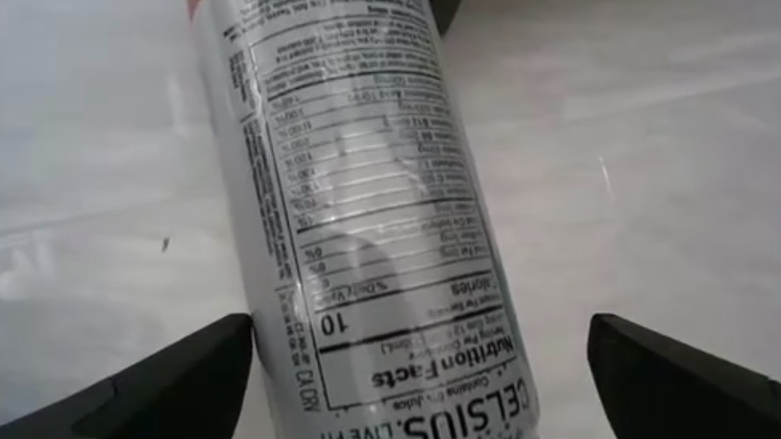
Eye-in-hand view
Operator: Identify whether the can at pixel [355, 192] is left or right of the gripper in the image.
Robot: Left.
